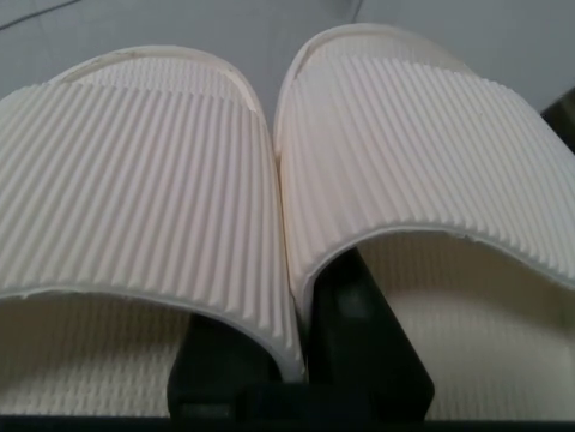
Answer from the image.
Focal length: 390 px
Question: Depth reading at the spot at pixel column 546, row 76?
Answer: Around 0.367m

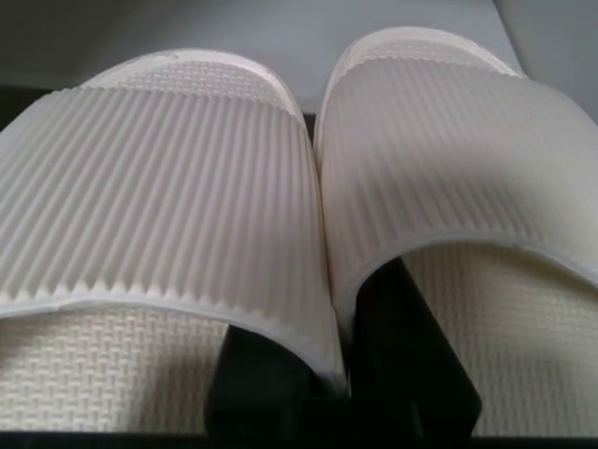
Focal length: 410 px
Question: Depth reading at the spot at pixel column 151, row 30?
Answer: Around 0.227m

